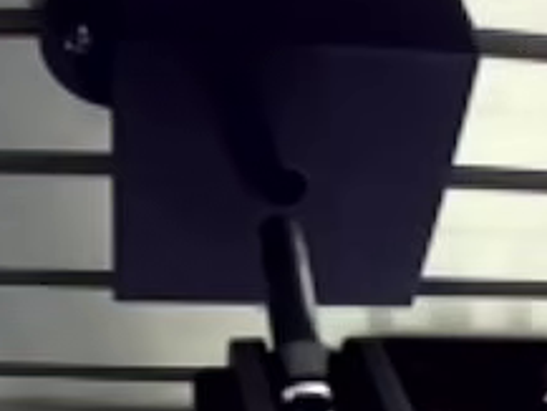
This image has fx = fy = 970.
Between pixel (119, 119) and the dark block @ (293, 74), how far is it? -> approximately 3.7cm
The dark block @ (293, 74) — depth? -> approximately 19.3cm
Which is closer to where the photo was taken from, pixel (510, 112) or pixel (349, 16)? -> pixel (349, 16)
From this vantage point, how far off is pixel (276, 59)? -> approximately 19.0cm
